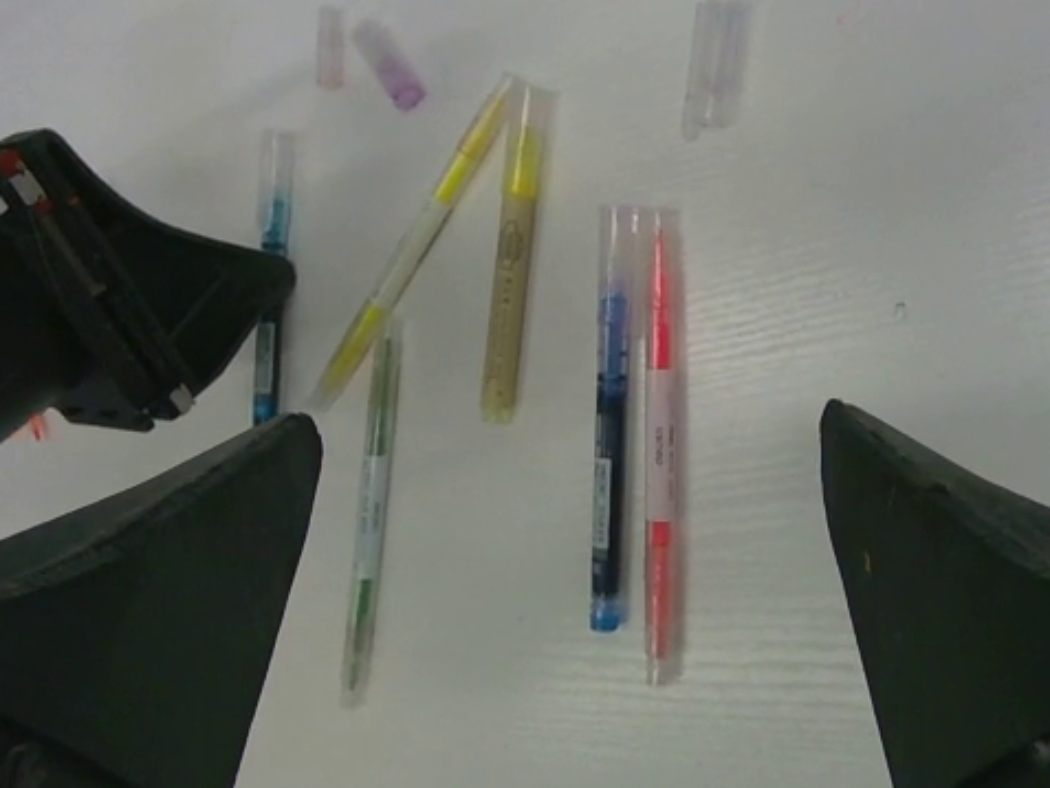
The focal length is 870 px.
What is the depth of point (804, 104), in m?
0.265
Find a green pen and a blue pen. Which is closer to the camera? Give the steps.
Green pen: at (375, 491), depth ≈ 33.6 cm
Blue pen: at (619, 221), depth ≈ 29.3 cm
Compare the depths: 29.3 < 33.6
Answer: blue pen
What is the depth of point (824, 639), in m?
0.257
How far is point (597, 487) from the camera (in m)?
0.287
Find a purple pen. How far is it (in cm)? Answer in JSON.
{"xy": [375, 40], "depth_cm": 34.7}
